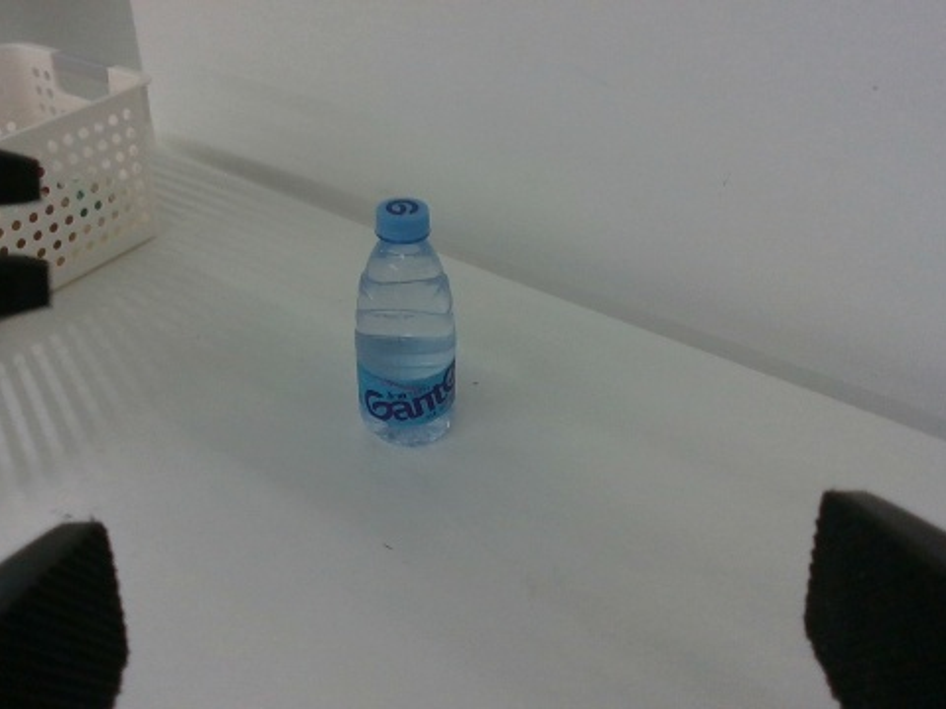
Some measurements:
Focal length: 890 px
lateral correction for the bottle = left
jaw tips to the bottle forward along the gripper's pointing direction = 16.6 inches
